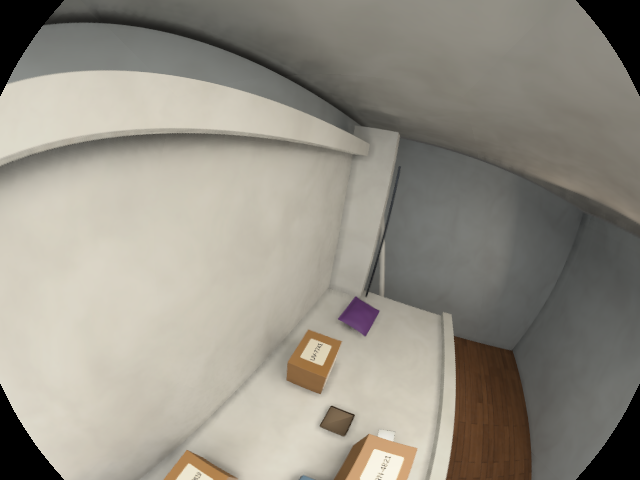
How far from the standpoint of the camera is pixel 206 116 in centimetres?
32.3

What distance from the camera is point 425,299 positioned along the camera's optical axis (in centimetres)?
264.8

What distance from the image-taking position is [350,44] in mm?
463

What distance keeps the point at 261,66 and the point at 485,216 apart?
8.674 feet

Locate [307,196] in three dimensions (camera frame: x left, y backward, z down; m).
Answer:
(0.065, -1.081, -0.226)

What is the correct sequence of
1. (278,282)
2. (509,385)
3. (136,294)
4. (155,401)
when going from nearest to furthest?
(136,294), (155,401), (278,282), (509,385)

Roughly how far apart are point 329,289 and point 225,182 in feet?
5.253

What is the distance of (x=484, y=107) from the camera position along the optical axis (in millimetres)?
600

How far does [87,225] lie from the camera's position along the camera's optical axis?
233mm

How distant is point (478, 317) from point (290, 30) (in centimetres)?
354.7

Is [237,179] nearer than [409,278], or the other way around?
[237,179]

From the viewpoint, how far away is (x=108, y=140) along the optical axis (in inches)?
8.94

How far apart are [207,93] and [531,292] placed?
3.712 meters

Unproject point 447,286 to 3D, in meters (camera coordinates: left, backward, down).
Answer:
(-1.724, -2.453, 0.629)

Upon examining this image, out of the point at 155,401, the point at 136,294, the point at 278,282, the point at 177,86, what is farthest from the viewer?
the point at 278,282

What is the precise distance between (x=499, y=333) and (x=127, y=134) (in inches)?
159.89

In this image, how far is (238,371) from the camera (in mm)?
906

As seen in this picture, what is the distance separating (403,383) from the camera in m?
1.084

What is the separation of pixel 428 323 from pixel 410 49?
1953mm

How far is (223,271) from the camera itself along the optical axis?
0.672m

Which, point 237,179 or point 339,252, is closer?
point 237,179

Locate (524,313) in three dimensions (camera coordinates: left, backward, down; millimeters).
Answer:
(-3044, -1950, 1094)

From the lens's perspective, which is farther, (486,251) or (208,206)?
(486,251)
